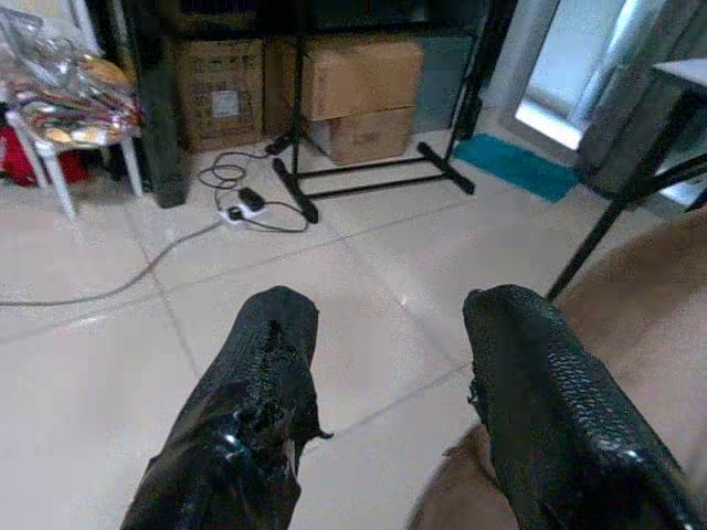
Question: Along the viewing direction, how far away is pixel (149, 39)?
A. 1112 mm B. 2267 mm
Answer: A. 1112 mm

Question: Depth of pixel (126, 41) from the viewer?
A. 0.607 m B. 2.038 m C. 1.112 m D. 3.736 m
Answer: C. 1.112 m

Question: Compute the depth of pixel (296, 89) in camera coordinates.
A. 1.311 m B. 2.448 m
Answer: A. 1.311 m

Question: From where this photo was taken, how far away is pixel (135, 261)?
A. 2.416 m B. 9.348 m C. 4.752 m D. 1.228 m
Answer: D. 1.228 m

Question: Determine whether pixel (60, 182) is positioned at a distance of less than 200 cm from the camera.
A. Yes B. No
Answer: A. Yes

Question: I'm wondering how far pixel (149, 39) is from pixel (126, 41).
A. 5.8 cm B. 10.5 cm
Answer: A. 5.8 cm

